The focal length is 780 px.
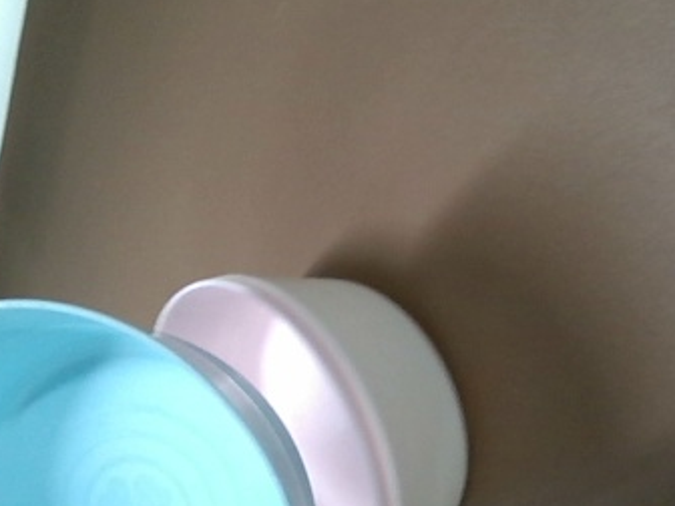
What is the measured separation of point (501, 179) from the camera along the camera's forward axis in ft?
0.72

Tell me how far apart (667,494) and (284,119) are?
0.582 ft

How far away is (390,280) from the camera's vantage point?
26.0 centimetres

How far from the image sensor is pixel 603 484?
211 millimetres

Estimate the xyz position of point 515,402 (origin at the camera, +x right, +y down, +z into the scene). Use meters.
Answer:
(0.053, 0.045, 0.229)

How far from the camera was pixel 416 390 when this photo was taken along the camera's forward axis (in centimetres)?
22.6

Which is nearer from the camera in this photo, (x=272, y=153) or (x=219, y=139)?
(x=272, y=153)

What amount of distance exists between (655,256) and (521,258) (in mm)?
40

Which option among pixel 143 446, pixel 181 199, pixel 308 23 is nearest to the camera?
pixel 143 446

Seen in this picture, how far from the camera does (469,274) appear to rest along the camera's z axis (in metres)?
0.23

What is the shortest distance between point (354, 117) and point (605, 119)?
0.09 m

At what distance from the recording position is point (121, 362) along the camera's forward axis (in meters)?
0.20

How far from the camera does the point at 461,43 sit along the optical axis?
8.72 inches

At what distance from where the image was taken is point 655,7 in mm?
179

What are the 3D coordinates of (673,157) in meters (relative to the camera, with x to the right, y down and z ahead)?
(0.079, -0.022, 0.182)

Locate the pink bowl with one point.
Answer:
[286,388]

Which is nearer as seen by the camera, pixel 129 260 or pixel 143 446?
pixel 143 446

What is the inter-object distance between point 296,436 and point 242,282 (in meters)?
0.05
